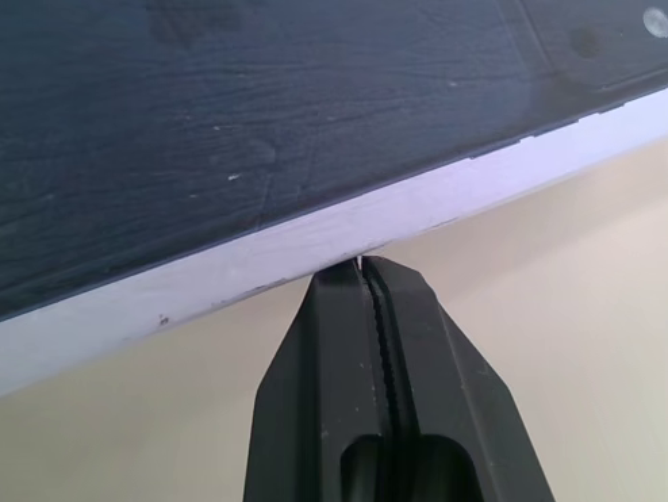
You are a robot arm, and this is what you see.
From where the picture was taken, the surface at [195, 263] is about 8.1 cm away.
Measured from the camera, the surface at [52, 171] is 7.6 cm away.
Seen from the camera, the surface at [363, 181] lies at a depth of 9.2 cm.
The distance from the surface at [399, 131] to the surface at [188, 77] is 3.7 cm.
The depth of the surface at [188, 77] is 8.5 cm.
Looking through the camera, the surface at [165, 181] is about 8.1 cm away.
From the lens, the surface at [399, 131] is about 9.4 cm away.
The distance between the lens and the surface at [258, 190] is 8.6 cm.
